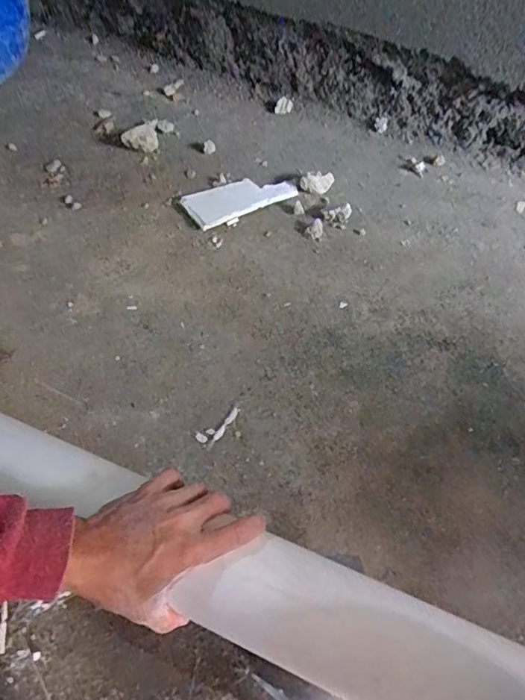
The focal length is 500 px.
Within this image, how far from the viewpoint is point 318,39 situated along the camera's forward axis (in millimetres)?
1162

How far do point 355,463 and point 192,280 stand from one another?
41.4cm

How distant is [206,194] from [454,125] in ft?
1.98

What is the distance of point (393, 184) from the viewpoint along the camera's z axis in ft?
3.46

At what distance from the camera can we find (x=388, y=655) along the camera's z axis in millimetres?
359

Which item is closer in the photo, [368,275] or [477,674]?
[477,674]

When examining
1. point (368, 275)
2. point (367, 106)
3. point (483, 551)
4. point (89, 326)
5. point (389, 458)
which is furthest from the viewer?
point (367, 106)

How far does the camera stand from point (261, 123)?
1.21m

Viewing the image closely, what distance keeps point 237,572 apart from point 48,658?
0.28 m

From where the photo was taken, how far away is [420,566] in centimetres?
57.0

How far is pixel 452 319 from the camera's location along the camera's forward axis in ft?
2.69

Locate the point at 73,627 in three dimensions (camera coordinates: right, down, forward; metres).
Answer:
(-0.200, 0.294, 0.531)

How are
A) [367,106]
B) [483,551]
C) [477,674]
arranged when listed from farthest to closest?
[367,106] > [483,551] > [477,674]

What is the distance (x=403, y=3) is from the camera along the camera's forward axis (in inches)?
41.25

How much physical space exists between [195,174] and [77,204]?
0.24 meters

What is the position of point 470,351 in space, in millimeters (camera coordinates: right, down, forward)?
(323, 3, 780)

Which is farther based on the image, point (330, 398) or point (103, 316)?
point (103, 316)

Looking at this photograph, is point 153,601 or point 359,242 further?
point 359,242

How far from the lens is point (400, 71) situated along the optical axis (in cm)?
112.9

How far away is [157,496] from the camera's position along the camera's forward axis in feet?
1.34

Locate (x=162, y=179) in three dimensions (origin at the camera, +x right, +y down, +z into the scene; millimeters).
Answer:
(-207, -354, 1041)

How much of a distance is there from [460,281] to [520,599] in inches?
20.09

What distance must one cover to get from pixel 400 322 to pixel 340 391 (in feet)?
0.57
